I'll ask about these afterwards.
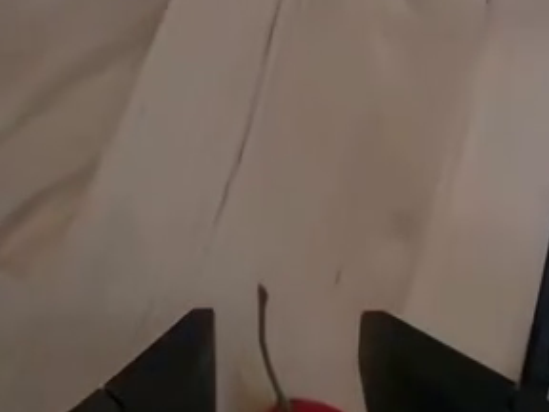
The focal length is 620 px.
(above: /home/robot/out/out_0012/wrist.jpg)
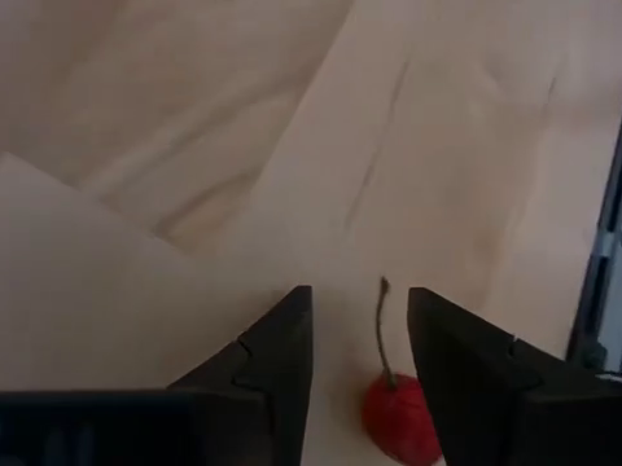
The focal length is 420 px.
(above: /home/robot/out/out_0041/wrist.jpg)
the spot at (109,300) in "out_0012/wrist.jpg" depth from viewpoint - 131 mm.
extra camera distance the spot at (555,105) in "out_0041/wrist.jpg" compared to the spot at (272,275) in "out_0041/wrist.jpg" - 83 mm.
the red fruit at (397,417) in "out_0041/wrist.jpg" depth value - 113 mm.
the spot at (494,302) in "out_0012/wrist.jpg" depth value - 212 mm.
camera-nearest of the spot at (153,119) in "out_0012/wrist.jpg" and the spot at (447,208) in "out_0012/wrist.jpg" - The spot at (153,119) in "out_0012/wrist.jpg".
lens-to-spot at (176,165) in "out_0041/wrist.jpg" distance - 106 mm.
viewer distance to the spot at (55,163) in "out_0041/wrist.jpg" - 93 mm.
